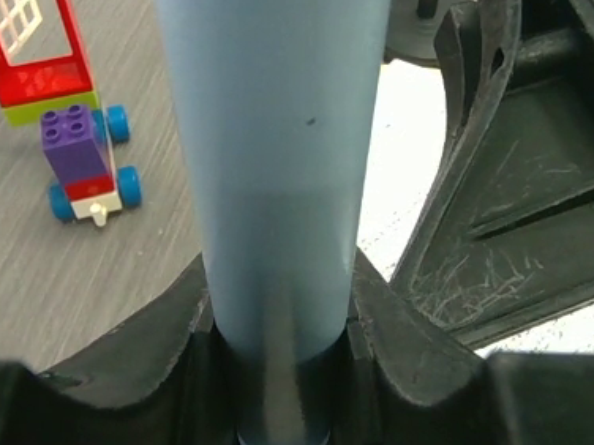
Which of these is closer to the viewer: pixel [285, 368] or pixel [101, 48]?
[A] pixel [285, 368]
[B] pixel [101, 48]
A
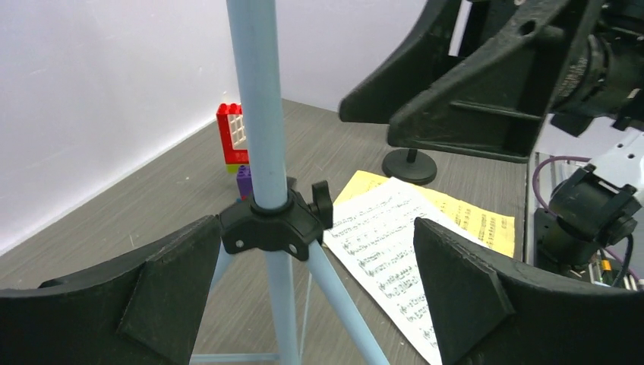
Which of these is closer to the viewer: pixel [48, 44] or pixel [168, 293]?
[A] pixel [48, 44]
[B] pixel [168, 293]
B
